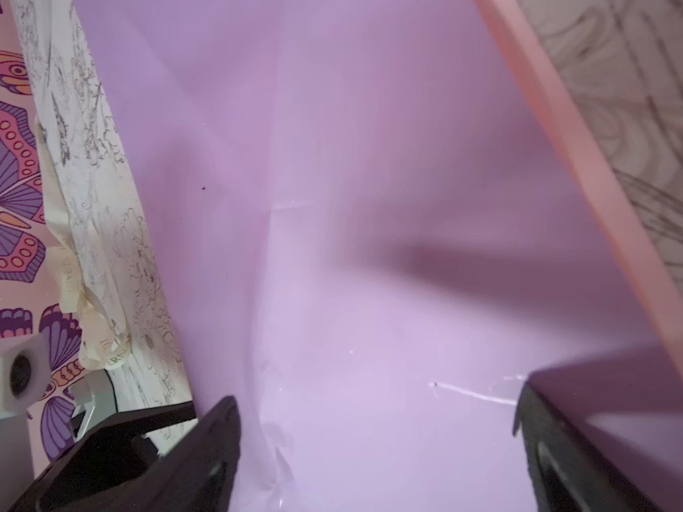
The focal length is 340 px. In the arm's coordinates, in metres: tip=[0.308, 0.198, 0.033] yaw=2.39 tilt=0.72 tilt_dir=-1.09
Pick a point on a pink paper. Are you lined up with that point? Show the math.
Pink paper: pixel (384, 255)
Going straight down, the gripper lands at: (428, 364)
Error right in the image ≈ -0.017 m
Error up in the image ≈ 0.033 m
Image right, in the arm's axes = (cos(yaw), sin(yaw)) = (cos(2.39), sin(2.39)) = (-0.731, 0.683)
Image up, in the arm's axes = (-sin(yaw), cos(yaw)) = (-0.683, -0.731)
Move = error right × image right + error up × image up = -0.017 × (-0.731, 0.683) + 0.033 × (-0.683, -0.731) = (-0.010, -0.036) m
New position = tip + move = (0.308, 0.198) + (-0.010, -0.036) = (0.298, 0.162) m
Length of the move = √((-0.010)² + (-0.036)²) = 0.037 m
Lined up (within 0.02 m)? 0.037 ≥ 0.02, so no
